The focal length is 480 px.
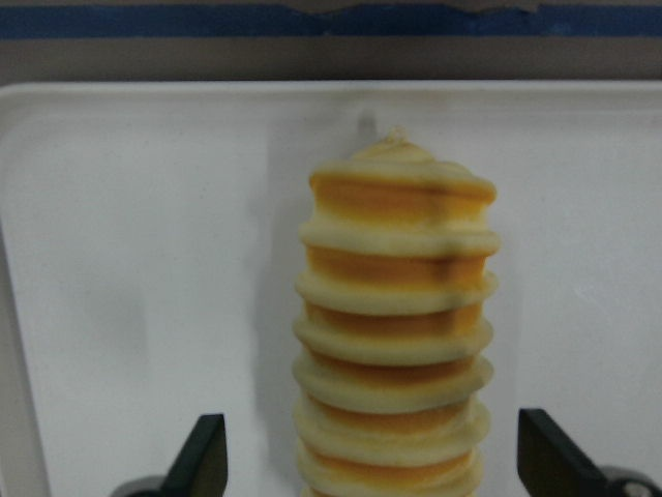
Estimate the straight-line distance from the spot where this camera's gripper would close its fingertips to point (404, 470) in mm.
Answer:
19

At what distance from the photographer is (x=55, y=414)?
18.6cm

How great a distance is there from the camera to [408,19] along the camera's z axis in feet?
0.519

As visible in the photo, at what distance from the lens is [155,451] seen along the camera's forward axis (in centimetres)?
19.2

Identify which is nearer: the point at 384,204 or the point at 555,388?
the point at 384,204

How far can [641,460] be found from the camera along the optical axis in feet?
0.660

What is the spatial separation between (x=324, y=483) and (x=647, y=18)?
7.43 inches

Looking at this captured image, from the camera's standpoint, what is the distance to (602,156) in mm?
170

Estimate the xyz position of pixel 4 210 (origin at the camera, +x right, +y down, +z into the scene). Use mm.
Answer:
(-114, -13, 166)

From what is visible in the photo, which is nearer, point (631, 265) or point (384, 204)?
point (384, 204)

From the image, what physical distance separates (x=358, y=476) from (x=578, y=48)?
15.9cm

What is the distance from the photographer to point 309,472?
160mm

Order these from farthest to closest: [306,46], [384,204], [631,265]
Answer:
[631,265] > [306,46] > [384,204]

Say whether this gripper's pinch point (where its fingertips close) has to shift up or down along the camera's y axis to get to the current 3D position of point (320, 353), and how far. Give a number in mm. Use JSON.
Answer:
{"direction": "up", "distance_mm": 25}

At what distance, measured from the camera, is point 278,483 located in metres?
0.198

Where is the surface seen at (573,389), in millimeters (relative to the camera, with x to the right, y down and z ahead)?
(96, 57, 192)

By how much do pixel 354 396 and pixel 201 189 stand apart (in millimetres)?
86

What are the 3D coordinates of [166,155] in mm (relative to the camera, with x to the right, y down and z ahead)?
(-57, -32, 164)

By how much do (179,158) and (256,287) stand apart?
0.172 ft

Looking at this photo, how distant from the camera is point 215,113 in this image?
0.528ft

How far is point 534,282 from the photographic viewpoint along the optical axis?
0.593ft

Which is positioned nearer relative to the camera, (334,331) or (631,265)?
(334,331)

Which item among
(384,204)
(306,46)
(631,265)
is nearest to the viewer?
(384,204)

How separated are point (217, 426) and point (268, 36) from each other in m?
0.122

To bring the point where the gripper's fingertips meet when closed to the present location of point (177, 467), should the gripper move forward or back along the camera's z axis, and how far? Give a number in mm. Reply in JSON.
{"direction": "back", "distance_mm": 45}

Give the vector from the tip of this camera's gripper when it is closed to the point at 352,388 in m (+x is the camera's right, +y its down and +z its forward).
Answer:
(-0.006, -0.016, -0.016)

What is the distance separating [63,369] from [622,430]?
0.734ft
